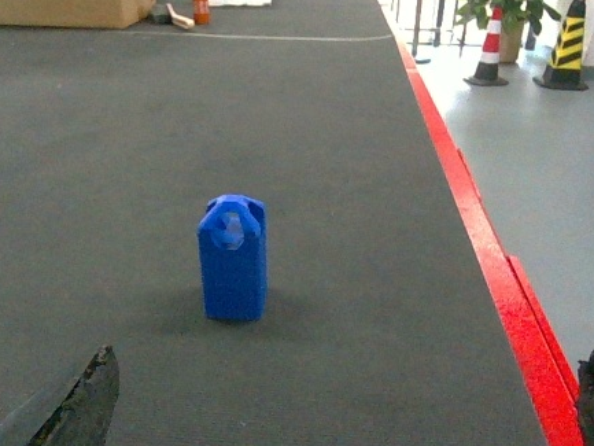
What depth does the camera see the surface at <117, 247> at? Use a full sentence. The range from the camera to the surface at <117, 247> is 52.1 cm.
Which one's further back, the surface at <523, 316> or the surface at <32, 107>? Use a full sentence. Comparing how far the surface at <523, 316> and the surface at <32, 107> are from the camera, the farther is the surface at <32, 107>.
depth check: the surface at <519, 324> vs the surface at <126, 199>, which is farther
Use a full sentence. Between the surface at <519, 324> and the surface at <126, 199>, the object deeper in the scene is the surface at <126, 199>.
